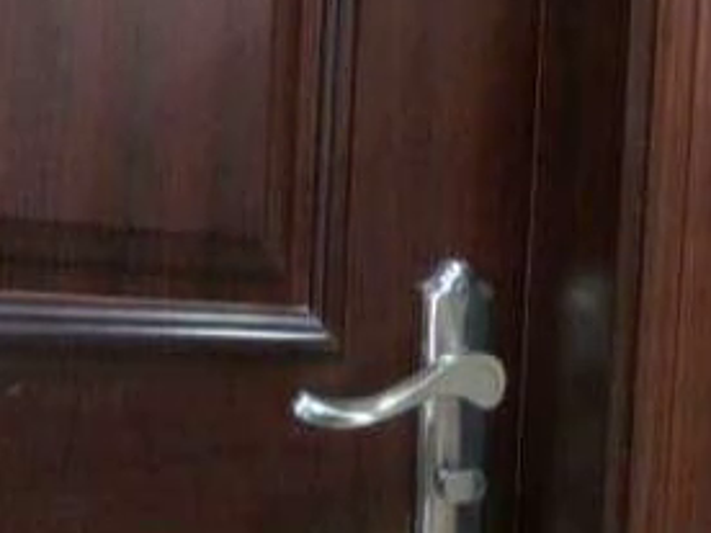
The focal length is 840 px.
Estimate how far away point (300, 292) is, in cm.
46.6
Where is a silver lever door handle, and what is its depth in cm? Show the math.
Pixel: (464, 377)
Edge pixels: (293, 409), (502, 377)
Span in pixels = √((502 − 293)² + (409 − 377)²) = 211 px
Actual span ≈ 11.6 cm
Depth = focal length × actual span ÷ span in pixels = 840 × 11.6 ÷ 211 = 46.2 cm
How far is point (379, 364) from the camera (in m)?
0.486
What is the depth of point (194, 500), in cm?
44.7
